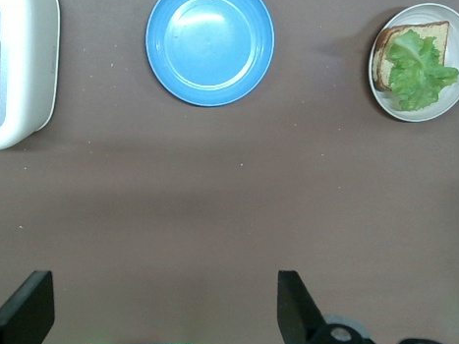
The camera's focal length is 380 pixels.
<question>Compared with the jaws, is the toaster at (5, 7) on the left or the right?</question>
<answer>left</answer>
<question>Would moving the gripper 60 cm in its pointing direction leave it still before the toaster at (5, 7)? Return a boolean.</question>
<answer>false</answer>
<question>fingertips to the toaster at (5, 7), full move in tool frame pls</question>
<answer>left by 19.1 cm, up by 17.8 cm, forward by 26.0 cm</answer>
